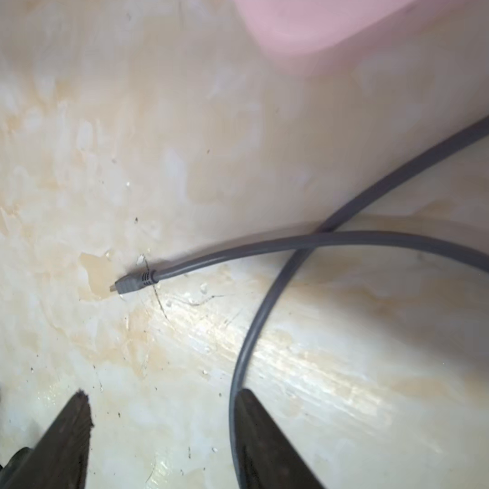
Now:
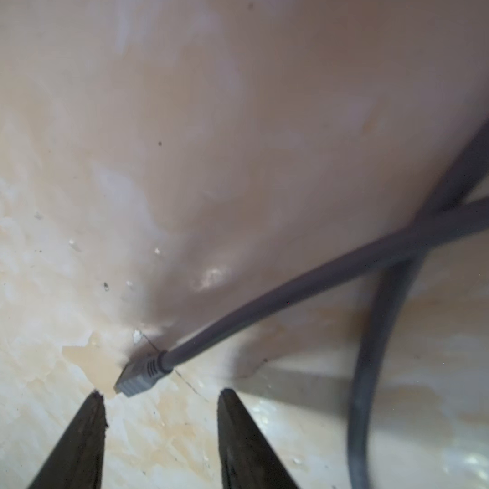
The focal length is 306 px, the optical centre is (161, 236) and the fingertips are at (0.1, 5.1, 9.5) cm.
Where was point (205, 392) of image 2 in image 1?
[168, 310]
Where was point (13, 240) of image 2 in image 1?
[87, 168]
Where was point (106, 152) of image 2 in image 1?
[176, 143]
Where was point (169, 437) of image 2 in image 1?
[127, 340]
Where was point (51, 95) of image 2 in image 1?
[160, 99]
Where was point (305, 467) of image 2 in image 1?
[208, 376]
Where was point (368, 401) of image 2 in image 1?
[257, 332]
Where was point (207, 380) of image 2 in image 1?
[173, 302]
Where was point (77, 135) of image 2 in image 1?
[164, 126]
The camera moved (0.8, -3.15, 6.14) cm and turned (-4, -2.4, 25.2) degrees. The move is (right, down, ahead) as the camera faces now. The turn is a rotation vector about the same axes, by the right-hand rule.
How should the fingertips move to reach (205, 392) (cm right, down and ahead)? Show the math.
Match in image 1: (168, 310)
Lens distortion: small
Without the rotation = (168, 310) rotated by (4, 2.4, -25.2) degrees = (206, 276)
Disparity in y = 276 - 392 = -116 px
Pixels from centre = 276 - 236 = 40 px
Depth = (focal length × move down - pixels from centre × move ahead) / disparity = (306 × (-3.15) - 40 × 6.14) / (-116) = (-963.9 - 245.6) / (-116) = -1209.5 / (-116) = 10.4 cm
Right of the camera ≈ 1.5 cm
Down from the camera ≈ 5.0 cm
From the fingertips = (right, down, depth) - fingertips = (1.5, 5.0, 10.4) - (0.1, 5.1, 9.5) = (1.4, -0.1, 0.9) cm
Between the fingers? maybe
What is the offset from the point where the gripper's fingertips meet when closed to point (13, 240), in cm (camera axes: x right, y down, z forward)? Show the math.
Match in image 1: (87, 168)
Lens distortion: small
Without the rotation = (87, 168) rotated by (4, 2.4, -25.2) degrees = (73, 182)
Disparity in x = 73 - 13 = 60 px
Pixels from centre = 73 - 161 = -88 px
Depth = (focal length × move right - pixels from centre × move ahead) / disparity = (306 × 0.8 - (-88) × 6.14) / 60 = (244.8 - (-540.32)) / 60 = 785.12 / 60 = 13.1 cm
Right of the camera = (x - centre x) × depth / focal length = (13 - 161) × 13.1 / 306 = -6.3 cm
Down from the camera = (y - centre y) × depth / focal length = (240 - 236) × 13.1 / 306 = 0.2 cm
From the fingertips = (right, down, depth) - fingertips = (-6.3, 0.2, 13.1) - (0.1, 5.1, 9.5) = (-6.4, -4.9, 3.6) cm
Between the fingers? no
